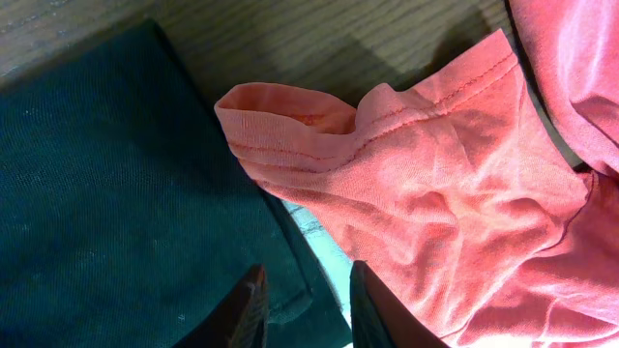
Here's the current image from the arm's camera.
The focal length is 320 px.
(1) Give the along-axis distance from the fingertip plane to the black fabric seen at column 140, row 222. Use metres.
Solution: That'd be 0.034 m.
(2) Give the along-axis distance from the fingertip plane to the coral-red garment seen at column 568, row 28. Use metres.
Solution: That'd be 0.089 m.
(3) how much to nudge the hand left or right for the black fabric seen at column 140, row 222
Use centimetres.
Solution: Roughly 6.7 cm left for the black fabric seen at column 140, row 222.
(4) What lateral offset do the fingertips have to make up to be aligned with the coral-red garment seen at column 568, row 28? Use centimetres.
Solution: It comes to 12.2 cm right.
